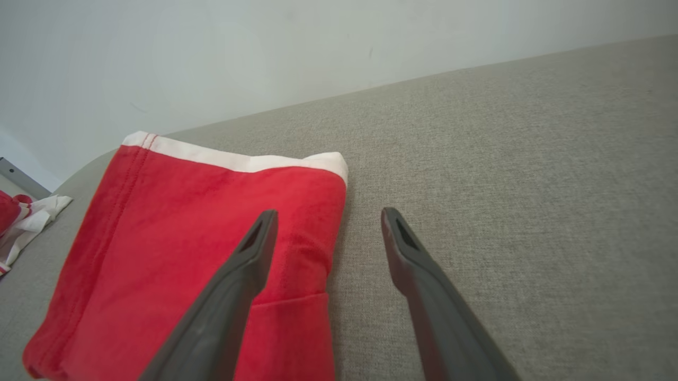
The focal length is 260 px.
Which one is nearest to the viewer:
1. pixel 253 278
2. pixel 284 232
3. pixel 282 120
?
pixel 253 278

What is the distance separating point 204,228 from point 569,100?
27.5 centimetres

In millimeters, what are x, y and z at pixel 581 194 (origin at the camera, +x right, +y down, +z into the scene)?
(134, 3, 139)

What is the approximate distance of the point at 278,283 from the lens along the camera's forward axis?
112mm

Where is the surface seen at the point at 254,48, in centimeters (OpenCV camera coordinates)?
(-14.7, -24.6, 44.7)

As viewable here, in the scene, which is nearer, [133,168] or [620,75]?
[133,168]

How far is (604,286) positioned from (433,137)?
13.5 cm

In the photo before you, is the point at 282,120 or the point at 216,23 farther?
the point at 216,23

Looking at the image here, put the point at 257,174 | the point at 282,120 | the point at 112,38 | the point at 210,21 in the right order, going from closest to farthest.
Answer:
the point at 257,174, the point at 282,120, the point at 210,21, the point at 112,38

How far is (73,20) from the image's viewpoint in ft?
1.49

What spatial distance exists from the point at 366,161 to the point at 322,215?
0.266 feet

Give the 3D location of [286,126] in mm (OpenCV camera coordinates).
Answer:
(-60, -72, 297)

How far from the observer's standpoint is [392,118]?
24.4 cm

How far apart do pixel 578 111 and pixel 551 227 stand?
0.367 feet

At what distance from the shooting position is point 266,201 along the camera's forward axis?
0.480 feet

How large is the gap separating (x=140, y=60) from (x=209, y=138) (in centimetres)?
33.2

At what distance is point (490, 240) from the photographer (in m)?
0.14

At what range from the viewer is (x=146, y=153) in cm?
16.9

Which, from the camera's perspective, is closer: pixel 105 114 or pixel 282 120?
pixel 282 120

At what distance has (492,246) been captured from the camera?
134 mm

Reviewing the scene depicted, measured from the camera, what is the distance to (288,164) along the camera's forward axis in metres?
0.16

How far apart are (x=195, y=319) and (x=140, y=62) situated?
24.86 inches

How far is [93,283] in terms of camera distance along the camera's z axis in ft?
0.47
